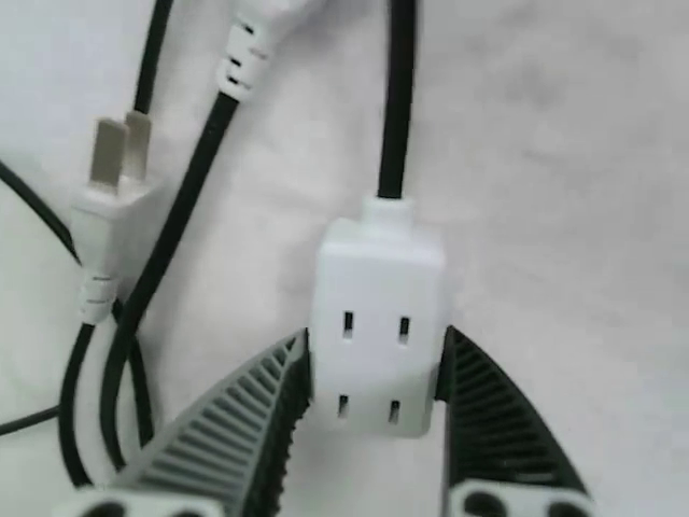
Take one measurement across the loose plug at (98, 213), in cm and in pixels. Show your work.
Physical size: about 1.6 cm
Edge pixels: (73, 205), (139, 226)
Size in pixels = sqrt((139 - 73)^2 + (226 - 205)^2) = 69 px
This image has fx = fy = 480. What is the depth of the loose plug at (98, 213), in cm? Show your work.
Distance from the camera = focal length * physical size / size in pixels = 480 * 1.6 / 69 = 11.1 cm
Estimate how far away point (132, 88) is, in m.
0.12
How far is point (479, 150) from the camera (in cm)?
11.5
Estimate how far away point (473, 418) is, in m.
0.10
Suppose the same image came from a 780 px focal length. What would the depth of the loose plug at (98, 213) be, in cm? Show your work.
Distance from the camera = focal length * physical size / size in pixels = 780 * 1.6 / 69 = 18.1 cm
